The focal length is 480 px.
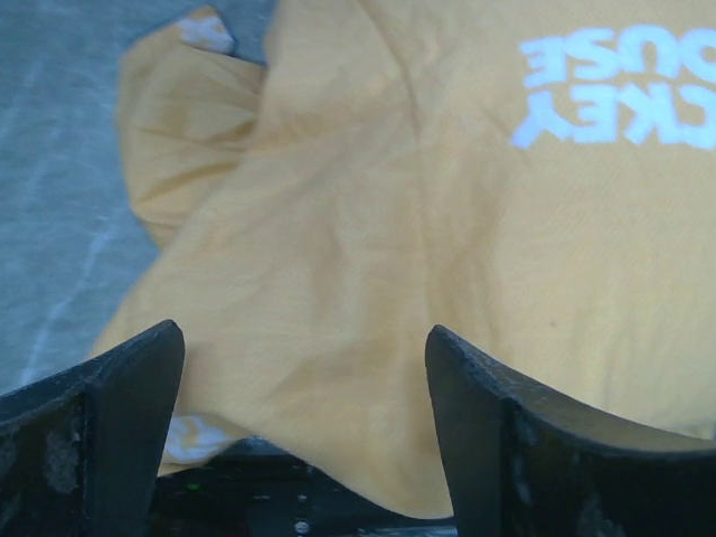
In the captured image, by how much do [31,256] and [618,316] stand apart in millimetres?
395

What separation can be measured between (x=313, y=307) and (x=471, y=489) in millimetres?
89

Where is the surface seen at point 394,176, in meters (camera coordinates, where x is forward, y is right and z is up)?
(0.193, 0.014, 0.036)

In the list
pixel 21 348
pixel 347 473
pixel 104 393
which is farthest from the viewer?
pixel 21 348

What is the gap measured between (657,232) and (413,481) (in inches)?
4.94

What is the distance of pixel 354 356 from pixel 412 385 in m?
0.023

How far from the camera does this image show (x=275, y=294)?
0.178m

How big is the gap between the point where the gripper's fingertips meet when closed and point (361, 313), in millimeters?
34

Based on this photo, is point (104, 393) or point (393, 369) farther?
point (393, 369)

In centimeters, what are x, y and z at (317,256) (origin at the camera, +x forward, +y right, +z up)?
(18.3, -1.6, 0.4)

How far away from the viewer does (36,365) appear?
36.0cm

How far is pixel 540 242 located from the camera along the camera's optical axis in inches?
7.00

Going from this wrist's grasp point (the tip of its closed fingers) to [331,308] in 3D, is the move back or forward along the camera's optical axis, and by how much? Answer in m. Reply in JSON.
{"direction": "forward", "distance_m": 0.028}

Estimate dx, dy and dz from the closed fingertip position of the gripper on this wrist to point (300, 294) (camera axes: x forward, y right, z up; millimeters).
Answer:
(29, -4, 9)

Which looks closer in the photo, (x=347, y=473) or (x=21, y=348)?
(x=347, y=473)

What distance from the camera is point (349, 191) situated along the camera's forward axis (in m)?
0.191

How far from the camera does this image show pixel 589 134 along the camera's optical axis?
0.622 feet

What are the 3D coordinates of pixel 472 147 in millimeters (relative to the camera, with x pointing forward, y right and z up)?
(193, 45, 48)

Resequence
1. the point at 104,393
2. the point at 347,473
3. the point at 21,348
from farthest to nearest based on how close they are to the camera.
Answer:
the point at 21,348 > the point at 347,473 > the point at 104,393

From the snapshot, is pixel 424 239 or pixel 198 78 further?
pixel 198 78

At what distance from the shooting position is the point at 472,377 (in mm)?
102

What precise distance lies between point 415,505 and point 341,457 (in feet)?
0.099

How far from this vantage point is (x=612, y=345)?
0.172 metres

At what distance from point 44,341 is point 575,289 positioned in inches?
14.88

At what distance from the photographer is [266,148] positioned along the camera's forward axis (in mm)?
202

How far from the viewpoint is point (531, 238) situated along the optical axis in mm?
178

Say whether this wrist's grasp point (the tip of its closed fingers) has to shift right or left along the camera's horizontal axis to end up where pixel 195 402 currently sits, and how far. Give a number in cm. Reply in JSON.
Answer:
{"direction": "left", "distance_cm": 4.1}
